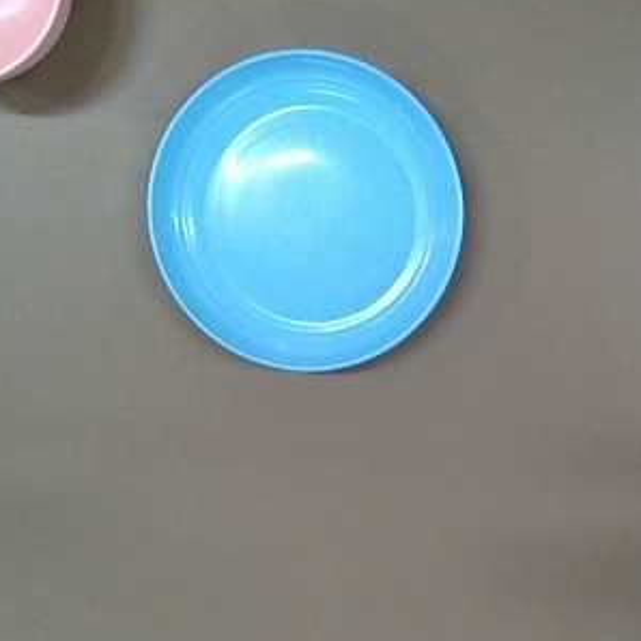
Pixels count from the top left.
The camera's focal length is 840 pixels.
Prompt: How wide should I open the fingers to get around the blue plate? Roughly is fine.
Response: approx. 199 mm

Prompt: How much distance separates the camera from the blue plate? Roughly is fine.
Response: approx. 536 mm

